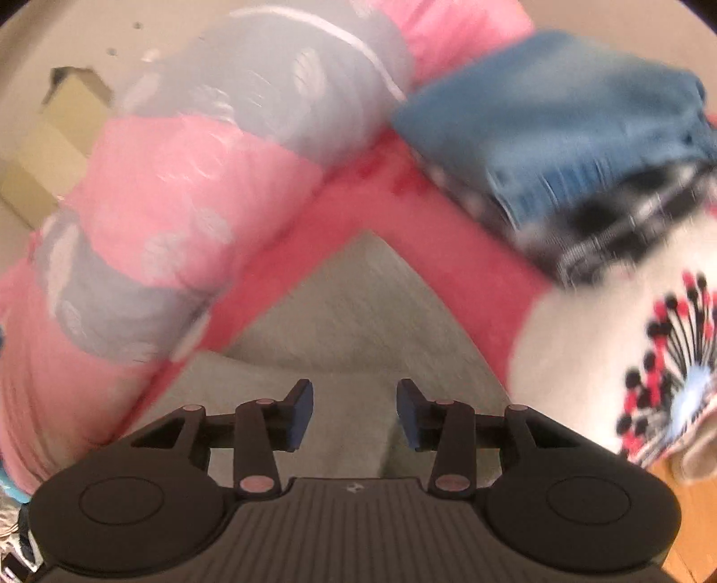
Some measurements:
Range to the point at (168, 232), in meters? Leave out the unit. 0.319
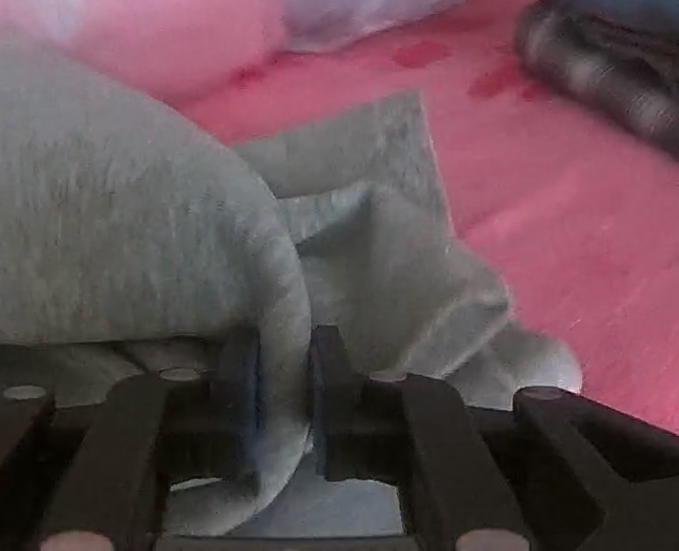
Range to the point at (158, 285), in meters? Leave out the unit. 0.137
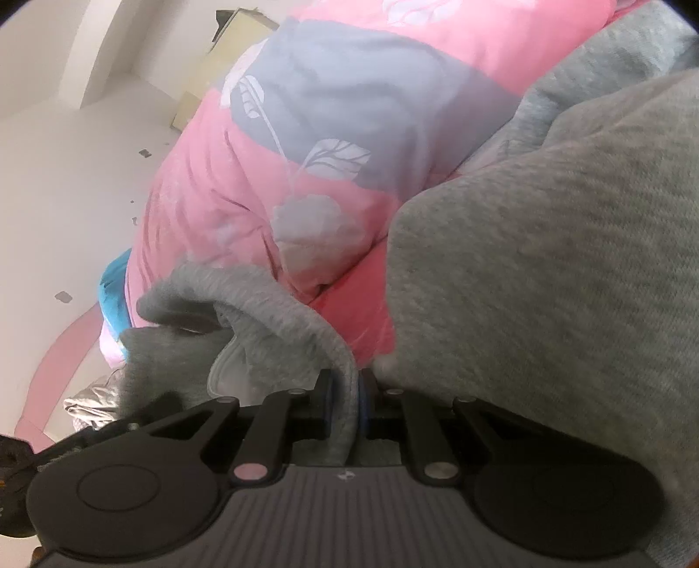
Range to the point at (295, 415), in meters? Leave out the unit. 0.084
